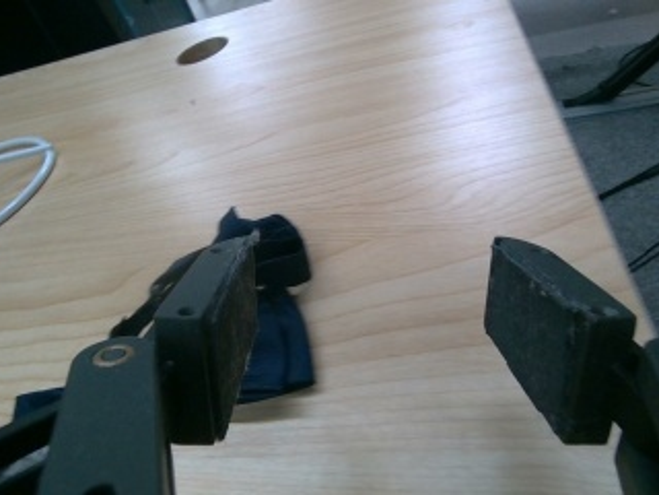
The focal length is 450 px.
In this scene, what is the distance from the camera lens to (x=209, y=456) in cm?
14.4

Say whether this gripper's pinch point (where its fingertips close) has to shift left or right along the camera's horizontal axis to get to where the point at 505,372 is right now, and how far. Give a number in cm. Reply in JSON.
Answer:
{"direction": "right", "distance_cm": 4.2}

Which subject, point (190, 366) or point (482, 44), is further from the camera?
point (482, 44)

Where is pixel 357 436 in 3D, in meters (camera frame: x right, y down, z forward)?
(0.008, 0.057, 0.134)

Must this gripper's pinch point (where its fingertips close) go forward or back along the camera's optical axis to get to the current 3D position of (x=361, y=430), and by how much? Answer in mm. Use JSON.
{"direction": "forward", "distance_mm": 23}

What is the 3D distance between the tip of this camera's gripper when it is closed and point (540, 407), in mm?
48

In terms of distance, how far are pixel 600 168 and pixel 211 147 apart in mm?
1154

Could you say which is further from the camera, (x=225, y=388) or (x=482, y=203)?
(x=482, y=203)

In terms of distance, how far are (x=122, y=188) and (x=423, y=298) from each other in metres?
0.202

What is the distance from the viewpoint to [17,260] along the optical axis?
0.252m

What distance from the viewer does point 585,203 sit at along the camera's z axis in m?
0.166

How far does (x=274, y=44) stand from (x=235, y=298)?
0.326m

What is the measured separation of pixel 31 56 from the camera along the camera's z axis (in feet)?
4.181

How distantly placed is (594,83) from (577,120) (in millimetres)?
204

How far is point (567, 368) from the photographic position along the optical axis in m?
0.070

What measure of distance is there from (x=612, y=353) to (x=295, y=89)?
0.267 m

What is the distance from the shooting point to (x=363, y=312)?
163 mm

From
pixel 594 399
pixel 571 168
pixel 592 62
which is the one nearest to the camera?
pixel 594 399

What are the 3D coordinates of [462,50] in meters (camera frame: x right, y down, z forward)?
(0.081, -0.119, 0.269)

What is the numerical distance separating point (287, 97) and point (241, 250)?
220mm

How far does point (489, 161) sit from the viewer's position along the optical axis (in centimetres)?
19.7

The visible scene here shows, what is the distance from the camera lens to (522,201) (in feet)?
0.579

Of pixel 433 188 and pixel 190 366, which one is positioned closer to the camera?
pixel 190 366

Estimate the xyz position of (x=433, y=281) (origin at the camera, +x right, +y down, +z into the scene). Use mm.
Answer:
(38, 12, 164)

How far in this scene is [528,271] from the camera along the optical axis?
0.083 meters

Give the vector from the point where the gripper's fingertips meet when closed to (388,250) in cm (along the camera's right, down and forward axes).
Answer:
(1.3, -0.5, 6.7)

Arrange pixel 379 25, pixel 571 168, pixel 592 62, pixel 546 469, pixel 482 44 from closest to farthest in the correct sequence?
pixel 546 469
pixel 571 168
pixel 482 44
pixel 379 25
pixel 592 62
